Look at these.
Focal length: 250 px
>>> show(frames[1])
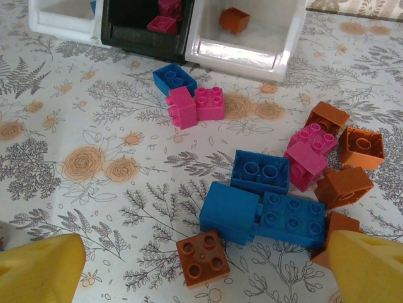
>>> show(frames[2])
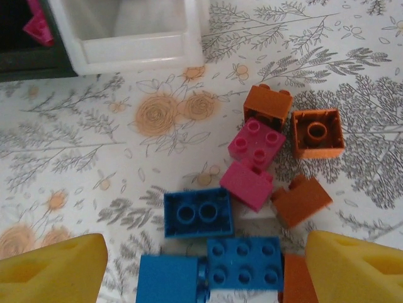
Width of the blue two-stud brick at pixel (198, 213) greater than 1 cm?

Yep

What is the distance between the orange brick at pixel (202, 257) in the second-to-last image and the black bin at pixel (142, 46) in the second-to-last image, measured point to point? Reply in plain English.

Measured point to point, the orange brick at pixel (202, 257) in the second-to-last image and the black bin at pixel (142, 46) in the second-to-last image are 26.4 cm apart.

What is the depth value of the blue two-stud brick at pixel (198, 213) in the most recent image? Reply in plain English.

The blue two-stud brick at pixel (198, 213) in the most recent image appears at a camera distance of 17.6 cm.

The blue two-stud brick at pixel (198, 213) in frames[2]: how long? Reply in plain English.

At its longest, the blue two-stud brick at pixel (198, 213) in frames[2] measures roughly 4.8 cm.

